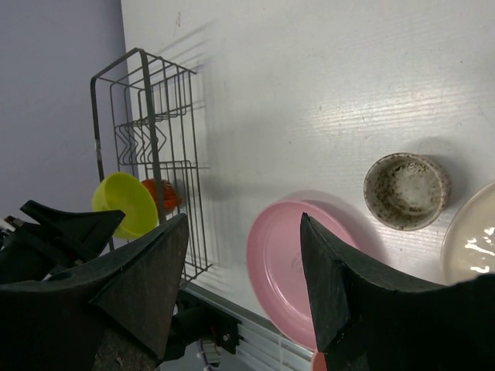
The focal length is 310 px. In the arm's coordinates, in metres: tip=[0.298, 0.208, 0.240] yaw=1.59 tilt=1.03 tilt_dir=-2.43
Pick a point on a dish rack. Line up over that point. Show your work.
Dish rack: at (157, 154)
Going straight down, the gripper lands at: (415, 179)
Gap right in the image ≈ -0.342 m
Gap up in the image ≈ 0.015 m
Image right, in the arm's axes = (cos(yaw), sin(yaw)) = (cos(1.59), sin(1.59)) = (-0.019, 1.000)
Image up, in the arm's axes = (-sin(yaw), cos(yaw)) = (-1.000, -0.019)
Move = gap right × image right + gap up × image up = -0.342 × (-0.019, 1.000) + 0.015 × (-1.000, -0.019) = (-0.009, -0.342) m
Goal = tip + move = (0.298, 0.208) + (-0.009, -0.342) = (0.289, -0.134) m
Distance to move = √((-0.009)² + (-0.342)²) = 0.342 m
Lined up before the move (within 0.02 m)? 0.342 ≥ 0.02, so no
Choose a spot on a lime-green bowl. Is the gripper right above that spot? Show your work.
Lime-green bowl: at (121, 192)
Going straight down, the gripper lands at: (415, 179)
Gap right in the image ≈ -0.373 m
Gap up in the image ≈ -0.044 m
Image right, in the arm's axes = (cos(yaw), sin(yaw)) = (cos(1.59), sin(1.59)) = (-0.019, 1.000)
Image up, in the arm's axes = (-sin(yaw), cos(yaw)) = (-1.000, -0.019)
Move = gap right × image right + gap up × image up = -0.373 × (-0.019, 1.000) + (-0.044) × (-1.000, -0.019) = (0.051, -0.372) m
Goal = tip + move = (0.298, 0.208) + (0.051, -0.372) = (0.349, -0.164) m
Distance to move = √(0.051² + (-0.372)²) = 0.375 m
Lined up (within 0.02 m)? 0.375 ≥ 0.02, so no
